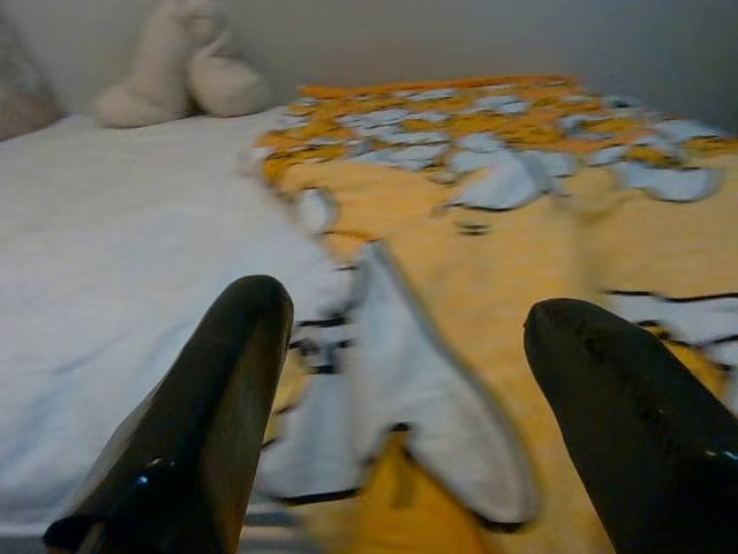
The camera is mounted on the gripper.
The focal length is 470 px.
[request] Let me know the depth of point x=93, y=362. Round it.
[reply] Depth: 38 centimetres.
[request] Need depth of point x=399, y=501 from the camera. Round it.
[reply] Looks like 28 centimetres.
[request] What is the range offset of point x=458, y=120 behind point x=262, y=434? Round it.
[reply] Approximately 89 centimetres.
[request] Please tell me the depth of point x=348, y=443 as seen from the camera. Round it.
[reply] Approximately 30 centimetres.
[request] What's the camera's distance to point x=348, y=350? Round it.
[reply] 34 centimetres or so.
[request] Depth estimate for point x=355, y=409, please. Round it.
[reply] The camera is 31 centimetres from point x=355, y=409.
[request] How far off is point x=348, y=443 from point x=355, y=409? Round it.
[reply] Roughly 2 centimetres.
